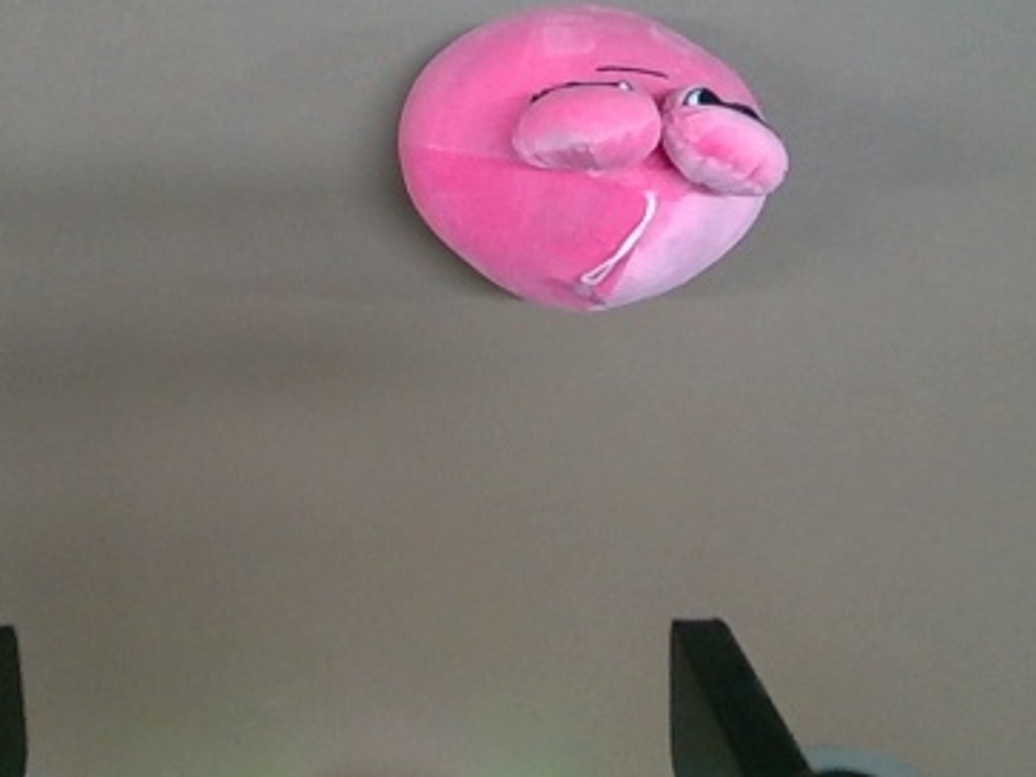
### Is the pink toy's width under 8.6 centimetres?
no

